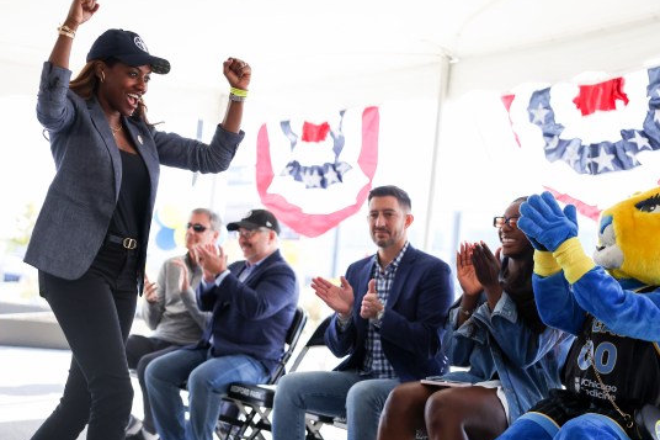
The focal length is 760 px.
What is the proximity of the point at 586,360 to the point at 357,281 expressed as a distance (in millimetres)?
1618

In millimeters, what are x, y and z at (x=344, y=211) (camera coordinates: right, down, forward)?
(108, -65, 5794)

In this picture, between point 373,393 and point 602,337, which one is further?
point 373,393

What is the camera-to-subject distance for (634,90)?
163 inches

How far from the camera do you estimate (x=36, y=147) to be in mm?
10655

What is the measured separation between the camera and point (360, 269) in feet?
12.2

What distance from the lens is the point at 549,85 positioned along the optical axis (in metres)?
4.44

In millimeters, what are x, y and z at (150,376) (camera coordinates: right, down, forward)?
(-953, 831, 4048)

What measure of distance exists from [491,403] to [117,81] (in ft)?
5.53

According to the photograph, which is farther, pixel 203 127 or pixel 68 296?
pixel 203 127

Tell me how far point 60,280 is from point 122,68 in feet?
2.43

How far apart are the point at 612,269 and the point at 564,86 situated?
97.3 inches

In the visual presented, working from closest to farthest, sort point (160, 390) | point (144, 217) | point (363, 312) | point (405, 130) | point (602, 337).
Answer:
point (602, 337) → point (144, 217) → point (363, 312) → point (160, 390) → point (405, 130)

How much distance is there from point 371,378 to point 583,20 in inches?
95.5

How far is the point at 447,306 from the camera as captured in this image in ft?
10.8

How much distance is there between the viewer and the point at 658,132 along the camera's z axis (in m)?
4.04

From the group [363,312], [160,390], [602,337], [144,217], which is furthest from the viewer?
[160,390]

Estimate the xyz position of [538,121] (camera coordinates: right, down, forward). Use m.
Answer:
(1.25, -0.59, 4.58)

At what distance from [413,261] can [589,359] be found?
1.36 m

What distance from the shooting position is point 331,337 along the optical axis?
3.50m

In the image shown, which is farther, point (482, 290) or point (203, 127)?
point (203, 127)

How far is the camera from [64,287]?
2.38 metres

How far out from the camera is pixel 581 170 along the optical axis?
4359 mm
